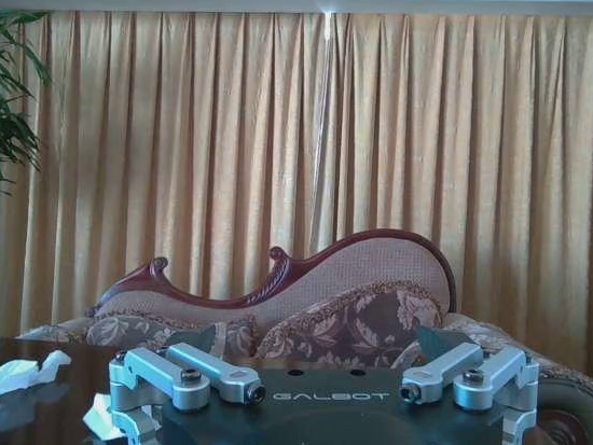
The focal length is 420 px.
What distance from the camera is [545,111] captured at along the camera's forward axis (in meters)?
2.433

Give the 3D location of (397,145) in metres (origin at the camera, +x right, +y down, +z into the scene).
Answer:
(0.588, -0.446, 2.479)

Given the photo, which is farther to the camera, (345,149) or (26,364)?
(345,149)

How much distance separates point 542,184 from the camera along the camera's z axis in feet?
7.928

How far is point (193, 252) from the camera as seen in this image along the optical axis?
2513mm

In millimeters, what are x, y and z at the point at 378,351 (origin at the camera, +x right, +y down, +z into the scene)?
(311, 488, 1576)

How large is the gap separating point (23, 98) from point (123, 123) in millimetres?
656

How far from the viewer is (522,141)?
242.3cm

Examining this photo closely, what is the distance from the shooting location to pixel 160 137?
8.410ft

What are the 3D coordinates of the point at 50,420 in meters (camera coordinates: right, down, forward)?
(-0.287, 0.231, 0.481)

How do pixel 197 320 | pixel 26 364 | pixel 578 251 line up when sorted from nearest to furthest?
1. pixel 26 364
2. pixel 197 320
3. pixel 578 251

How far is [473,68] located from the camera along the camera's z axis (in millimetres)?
2470

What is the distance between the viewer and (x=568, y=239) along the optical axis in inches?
94.02

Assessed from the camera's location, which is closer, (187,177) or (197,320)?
(197,320)

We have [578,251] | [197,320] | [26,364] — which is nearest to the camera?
[26,364]

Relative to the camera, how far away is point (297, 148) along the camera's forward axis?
247.5 centimetres

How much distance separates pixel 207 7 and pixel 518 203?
213.6 cm

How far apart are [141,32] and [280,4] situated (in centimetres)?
86.4

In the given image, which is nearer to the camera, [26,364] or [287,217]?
[26,364]

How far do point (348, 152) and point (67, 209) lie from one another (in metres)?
1.744

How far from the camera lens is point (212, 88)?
2544 mm

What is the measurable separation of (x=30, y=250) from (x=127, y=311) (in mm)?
1233

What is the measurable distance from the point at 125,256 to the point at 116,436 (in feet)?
7.524
